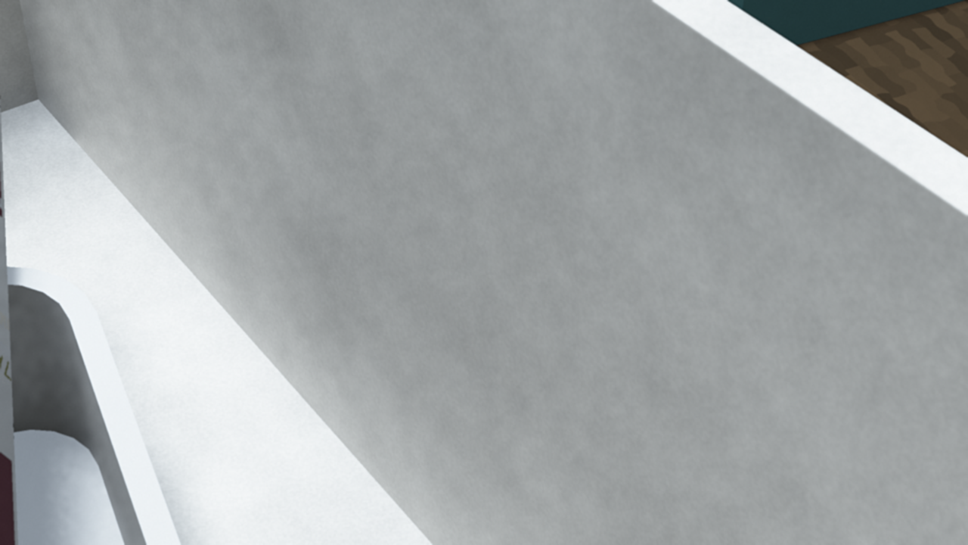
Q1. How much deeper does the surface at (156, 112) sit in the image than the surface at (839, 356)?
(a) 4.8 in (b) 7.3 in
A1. b

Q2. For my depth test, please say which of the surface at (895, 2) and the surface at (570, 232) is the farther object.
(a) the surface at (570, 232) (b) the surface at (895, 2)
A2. b

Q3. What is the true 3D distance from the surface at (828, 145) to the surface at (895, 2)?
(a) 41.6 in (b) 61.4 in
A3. b

